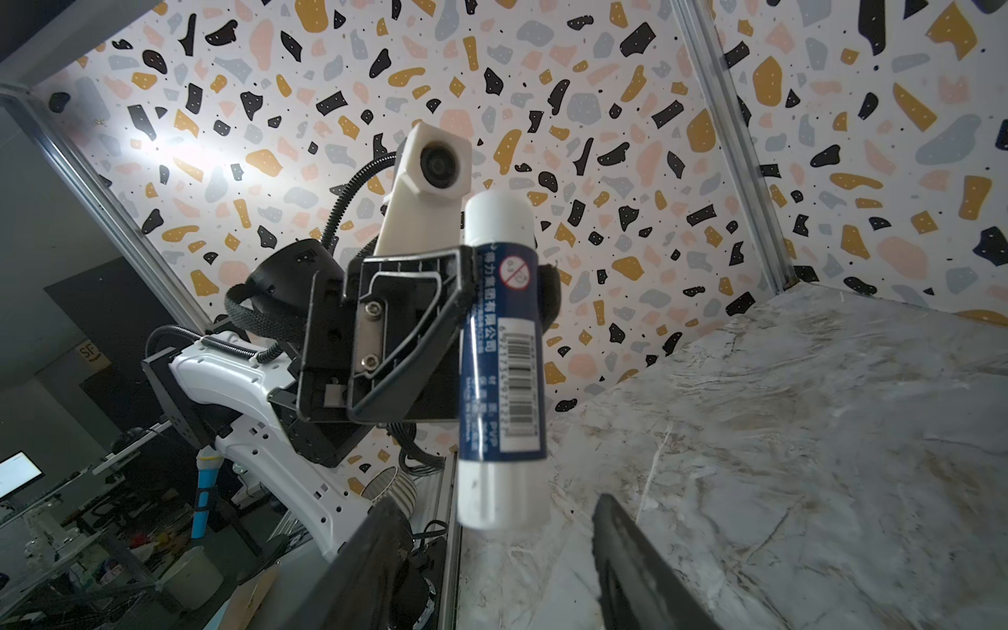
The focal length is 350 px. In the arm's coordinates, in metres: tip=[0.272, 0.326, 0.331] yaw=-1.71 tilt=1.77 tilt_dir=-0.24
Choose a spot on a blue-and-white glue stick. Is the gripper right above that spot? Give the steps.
Blue-and-white glue stick: pixel (502, 484)
Spot straight below the gripper: (492, 514)
Error right in the image ≈ 0.008 m
Error up in the image ≈ -0.004 m
Image right, in the arm's axes = (cos(yaw), sin(yaw)) = (cos(-1.71), sin(-1.71)) = (-0.139, -0.990)
Image up, in the arm's axes = (-sin(yaw), cos(yaw)) = (0.990, -0.139)
Move = error right × image right + error up × image up = 0.008 × (-0.139, -0.990) + (-0.004) × (0.990, -0.139) = (-0.005, -0.007) m
New position = tip + move = (0.272, 0.326) + (-0.005, -0.007) = (0.267, 0.319) m
Distance to move = √((-0.005)² + (-0.007)²) = 0.009 m
Lined up (within 0.02 m)? 0.009 < 0.02, so yes
